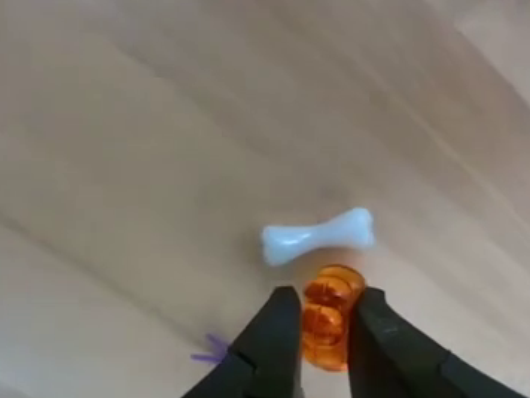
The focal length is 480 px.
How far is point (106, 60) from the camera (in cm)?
9.2
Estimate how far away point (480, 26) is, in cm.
9.4
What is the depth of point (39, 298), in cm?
11.4
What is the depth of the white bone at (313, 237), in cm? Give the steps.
Actual size: about 2.6 cm
Edge pixels: (262, 248), (373, 225)
Size in pixels = sqrt((373 - 262)^2 + (248 - 225)^2) = 113 px
Depth = focal length * actual size / size in pixels = 480 * 2.6 / 113 = 11.0 cm
